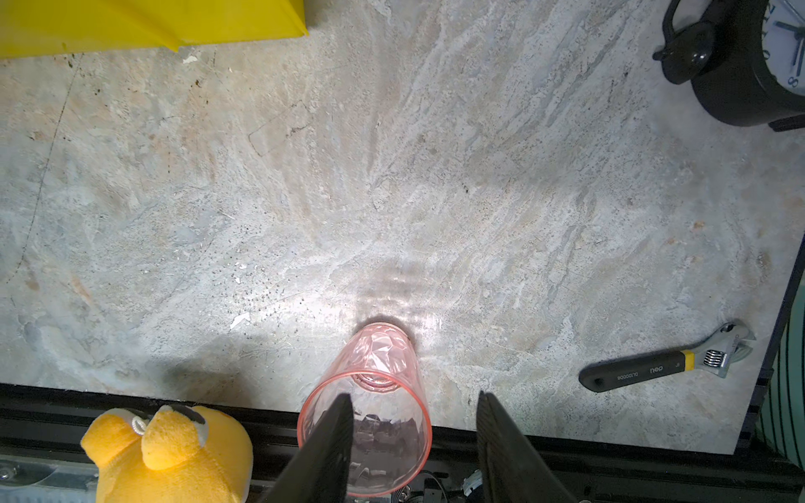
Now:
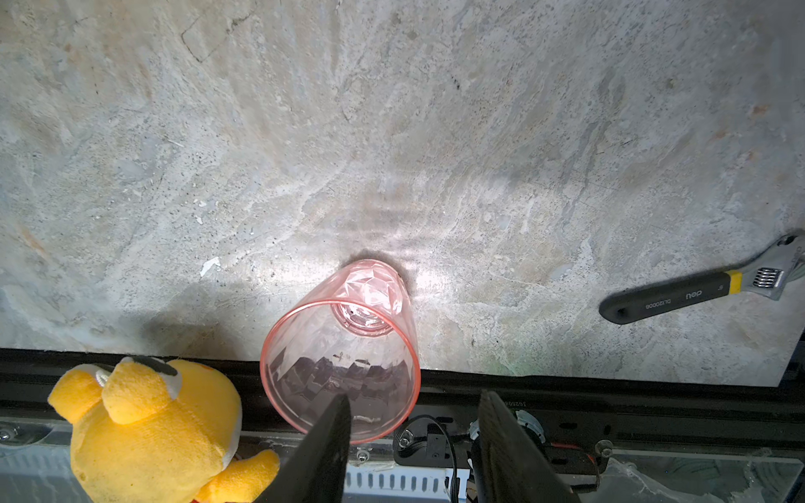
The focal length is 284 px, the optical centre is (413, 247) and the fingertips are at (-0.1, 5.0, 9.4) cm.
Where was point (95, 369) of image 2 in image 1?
[130, 415]
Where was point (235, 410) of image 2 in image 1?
[248, 458]
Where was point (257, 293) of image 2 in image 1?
[279, 346]
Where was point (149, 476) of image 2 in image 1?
out of view
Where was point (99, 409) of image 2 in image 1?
[130, 454]
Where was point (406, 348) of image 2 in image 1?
[418, 408]
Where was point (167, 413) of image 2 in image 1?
[195, 460]
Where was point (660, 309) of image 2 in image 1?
[629, 380]
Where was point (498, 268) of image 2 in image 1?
[493, 337]
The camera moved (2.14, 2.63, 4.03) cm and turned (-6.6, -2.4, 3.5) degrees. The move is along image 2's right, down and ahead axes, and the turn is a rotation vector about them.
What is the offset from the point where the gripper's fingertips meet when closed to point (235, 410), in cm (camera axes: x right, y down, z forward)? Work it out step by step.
In image 1: (248, 458)
Lens distortion: small
Corrected for the turn = (248, 458) rotated by (6.6, 2.4, -3.5) degrees = (286, 416)
Parallax in x = 286 - 235 = 51 px
Pixels from centre = 286 - 413 = -127 px
Depth = (focal length * move right - pixels from centre * move ahead) / parallax = (284 * 2.14 - (-127) * 4.03) / 51 = (607.76 - (-511.81)) / 51 = 1119.57 / 51 = 22.0 cm
Right of the camera: about -13.9 cm
Down from the camera: about 11.9 cm
Offset = (right, down, depth) - fingertips = (-13.9, 11.9, 22.0) - (-0.1, 5.0, 9.4) = (-13.8, 6.9, 12.6) cm
Between the fingers? no
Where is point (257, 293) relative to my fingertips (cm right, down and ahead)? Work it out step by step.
In image 1: (279, 346)
Lens distortion: small
Corrected for the turn = (279, 346) rotated by (6.6, 2.4, -3.5) degrees = (302, 316)
Parallax in x = 302 - 257 = 45 px
Pixels from centre = 302 - 413 = -111 px
Depth = (focal length * move right - pixels from centre * move ahead) / parallax = (284 * 2.14 - (-111) * 4.03) / 45 = (607.76 - (-447.33)) / 45 = 1055.09 / 45 = 23.4 cm
Right of the camera: about -13.0 cm
Down from the camera: about 3.6 cm
Offset = (right, down, depth) - fingertips = (-13.0, 3.6, 23.4) - (-0.1, 5.0, 9.4) = (-12.9, -1.4, 14.0) cm
Between the fingers? no
